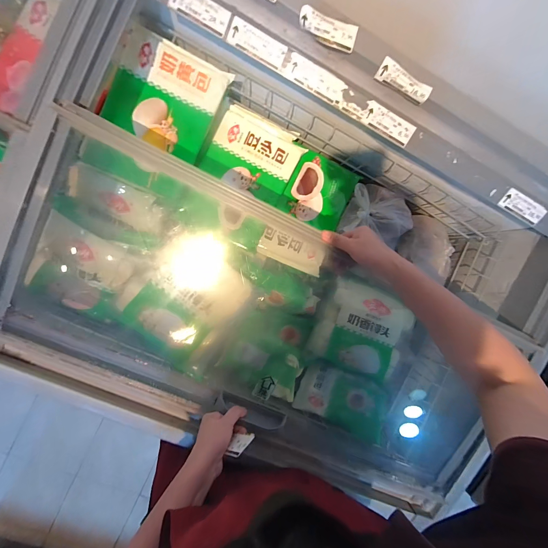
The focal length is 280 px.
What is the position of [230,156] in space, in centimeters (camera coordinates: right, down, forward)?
(-10.7, -28.7, 67.7)

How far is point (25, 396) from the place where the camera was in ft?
3.88

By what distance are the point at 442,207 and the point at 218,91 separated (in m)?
0.65

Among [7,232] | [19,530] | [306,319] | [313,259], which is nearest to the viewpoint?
[7,232]

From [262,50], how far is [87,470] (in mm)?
1725

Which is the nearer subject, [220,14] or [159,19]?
[220,14]

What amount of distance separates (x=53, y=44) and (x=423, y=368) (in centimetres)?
101.2

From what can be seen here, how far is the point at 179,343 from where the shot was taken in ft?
2.02

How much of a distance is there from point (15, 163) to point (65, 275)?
27.2cm

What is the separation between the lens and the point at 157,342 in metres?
0.61

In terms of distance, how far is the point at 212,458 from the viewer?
409 millimetres

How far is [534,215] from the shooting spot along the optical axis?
579 mm

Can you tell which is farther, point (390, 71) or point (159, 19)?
point (159, 19)

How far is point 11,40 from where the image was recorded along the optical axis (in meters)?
0.58

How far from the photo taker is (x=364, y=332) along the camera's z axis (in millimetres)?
743

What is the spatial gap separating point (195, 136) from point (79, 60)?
214 millimetres

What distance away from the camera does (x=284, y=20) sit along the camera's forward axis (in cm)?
47.3

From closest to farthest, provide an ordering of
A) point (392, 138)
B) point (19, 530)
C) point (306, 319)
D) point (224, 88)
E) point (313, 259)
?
1. point (392, 138)
2. point (224, 88)
3. point (313, 259)
4. point (306, 319)
5. point (19, 530)

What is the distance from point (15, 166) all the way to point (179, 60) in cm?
36.8

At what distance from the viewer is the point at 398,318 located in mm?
752

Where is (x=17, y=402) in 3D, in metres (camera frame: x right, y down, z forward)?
(-1.085, 0.542, 1.173)

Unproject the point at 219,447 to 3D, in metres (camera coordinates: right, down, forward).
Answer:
(-0.083, 0.263, 0.421)

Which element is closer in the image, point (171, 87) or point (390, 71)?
point (390, 71)
